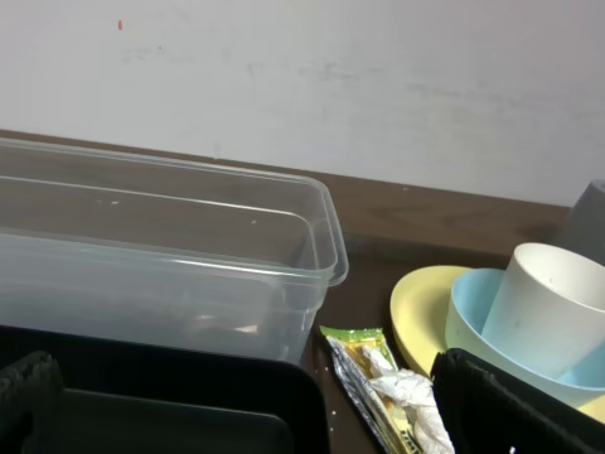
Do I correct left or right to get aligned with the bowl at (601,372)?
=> right
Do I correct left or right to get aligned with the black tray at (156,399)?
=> left
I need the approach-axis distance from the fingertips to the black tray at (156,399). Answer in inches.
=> 4.6
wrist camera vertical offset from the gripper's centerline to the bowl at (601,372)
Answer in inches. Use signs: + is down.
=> 5.4
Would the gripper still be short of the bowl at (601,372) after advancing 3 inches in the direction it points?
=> Yes
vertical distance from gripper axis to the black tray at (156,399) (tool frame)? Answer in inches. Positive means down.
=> 5.6
